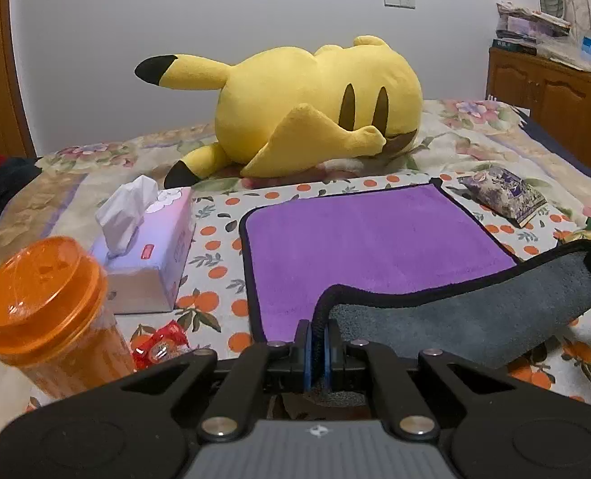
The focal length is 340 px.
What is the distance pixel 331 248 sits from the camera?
360 mm

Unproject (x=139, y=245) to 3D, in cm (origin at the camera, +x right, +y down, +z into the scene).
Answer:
(-14.6, 0.5, 28.9)

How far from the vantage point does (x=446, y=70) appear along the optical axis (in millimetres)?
1553

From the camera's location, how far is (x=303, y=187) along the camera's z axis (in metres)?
0.497

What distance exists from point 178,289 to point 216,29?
143.5 cm

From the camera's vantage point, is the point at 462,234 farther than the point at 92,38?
No

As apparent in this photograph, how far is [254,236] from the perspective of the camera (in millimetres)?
385

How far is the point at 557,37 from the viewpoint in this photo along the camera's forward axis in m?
1.114

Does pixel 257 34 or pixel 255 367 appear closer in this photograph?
pixel 255 367

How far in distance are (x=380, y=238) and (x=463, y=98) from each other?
1762 millimetres

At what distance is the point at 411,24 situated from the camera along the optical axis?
1.391 m

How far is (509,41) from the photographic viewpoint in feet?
4.340

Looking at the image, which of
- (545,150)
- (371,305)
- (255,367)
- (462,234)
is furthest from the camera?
(545,150)

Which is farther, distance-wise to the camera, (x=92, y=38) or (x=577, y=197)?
(x=92, y=38)

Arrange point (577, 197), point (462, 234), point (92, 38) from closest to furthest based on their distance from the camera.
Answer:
point (462, 234)
point (577, 197)
point (92, 38)

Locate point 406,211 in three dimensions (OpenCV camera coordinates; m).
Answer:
(0.143, -0.036, 0.418)

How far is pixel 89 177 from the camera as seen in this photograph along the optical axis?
0.612m

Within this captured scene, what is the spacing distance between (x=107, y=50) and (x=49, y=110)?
44.9cm

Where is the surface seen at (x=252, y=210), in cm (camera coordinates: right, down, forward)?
(-5.7, -3.8, 44.2)

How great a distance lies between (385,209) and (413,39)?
1.508 metres

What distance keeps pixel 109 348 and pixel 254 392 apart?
0.427 feet

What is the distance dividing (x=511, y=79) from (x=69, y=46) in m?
2.287

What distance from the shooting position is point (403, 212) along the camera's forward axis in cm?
41.8
